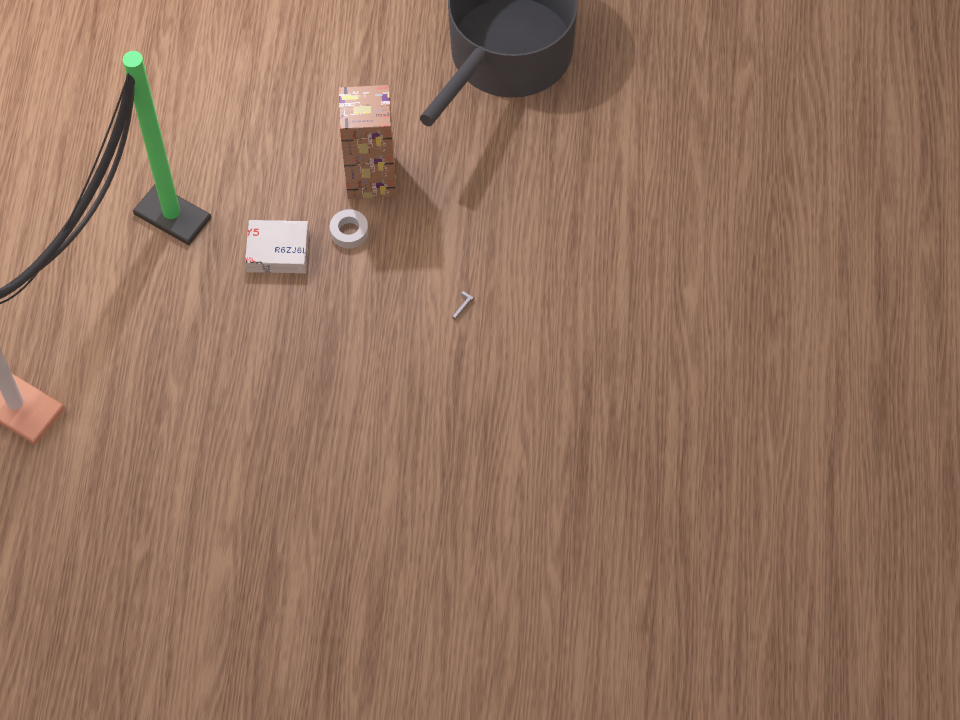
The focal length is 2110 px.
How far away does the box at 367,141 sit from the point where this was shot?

3.08m, roughly.

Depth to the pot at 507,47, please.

3.35m, roughly.

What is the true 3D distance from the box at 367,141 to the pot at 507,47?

That's roughly 0.38m.

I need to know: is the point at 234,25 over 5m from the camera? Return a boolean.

false

